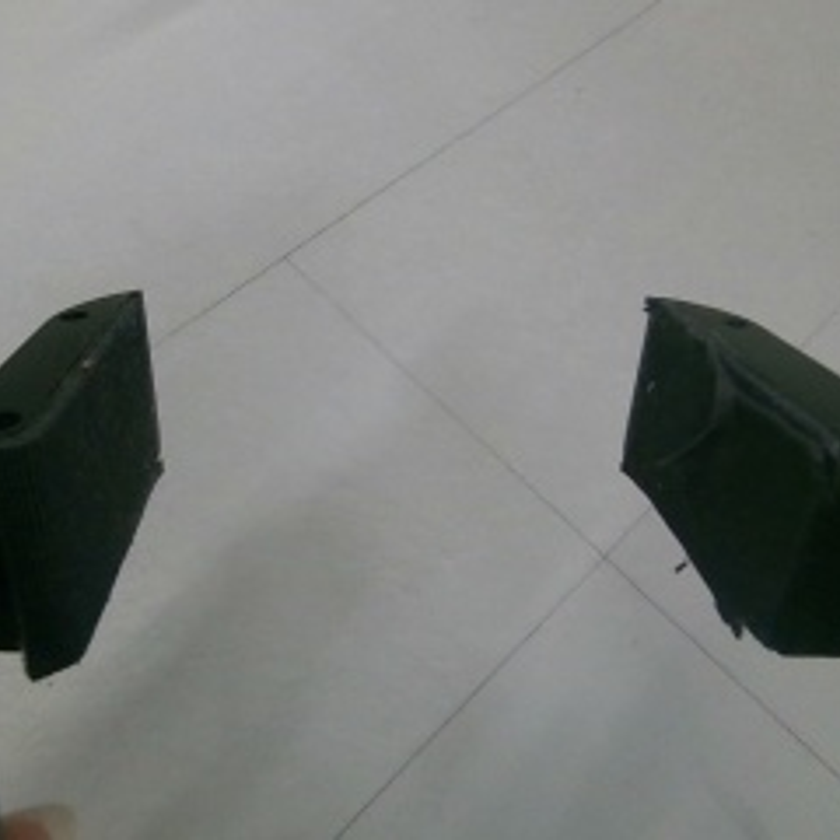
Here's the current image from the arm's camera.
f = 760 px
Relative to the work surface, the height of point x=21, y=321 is zero millimetres.
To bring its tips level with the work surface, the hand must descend forty-three millimetres.
